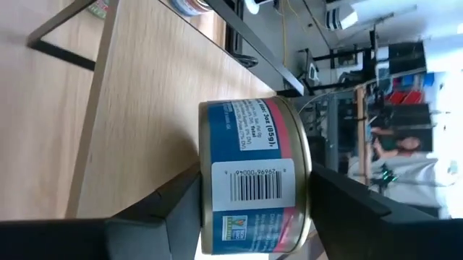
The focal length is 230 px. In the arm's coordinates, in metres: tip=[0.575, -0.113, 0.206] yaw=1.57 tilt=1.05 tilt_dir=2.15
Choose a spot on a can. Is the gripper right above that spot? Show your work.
Can: pixel (255, 177)
Going straight down, the gripper lands at: (165, 168)
Error right in the picture ≈ -0.018 m (as if seen from straight overhead; perspective puts the point's pixel right of the landing spot)
Error up in the picture ≈ -0.002 m
Picture right, in the arm's axes = (cos(yaw), sin(yaw)) = (cos(1.57), sin(1.57)) = (0.001, 1.000)
Picture up, in the arm's axes = (-sin(yaw), cos(yaw)) = (-1.000, 0.001)
Move = error right × picture right + error up × picture up = -0.018 × (0.001, 1.000) + (-0.002) × (-1.000, 0.001) = (0.002, -0.018) m
New position = tip + move = (0.575, -0.113) + (0.002, -0.018) = (0.577, -0.131) m
Length of the move = √(0.002² + (-0.018)²) = 0.018 m
Lined up (within 0.02 m)? 0.018 < 0.02, so yes
